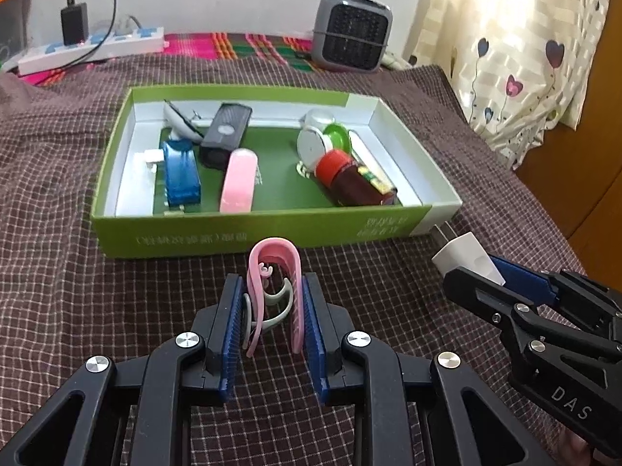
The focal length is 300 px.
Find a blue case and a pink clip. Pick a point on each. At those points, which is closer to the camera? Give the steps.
Blue case: at (181, 179), depth ≈ 18.1 cm
Pink clip: at (275, 247), depth ≈ 12.3 cm
Compare the depths: 12.3 < 18.1
Closer to the camera: pink clip
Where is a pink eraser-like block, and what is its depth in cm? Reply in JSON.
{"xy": [239, 186], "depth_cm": 17.5}
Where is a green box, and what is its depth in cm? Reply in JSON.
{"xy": [251, 234], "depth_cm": 15.6}
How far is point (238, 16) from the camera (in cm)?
51.6
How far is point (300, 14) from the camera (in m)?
0.525
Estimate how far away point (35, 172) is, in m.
0.184
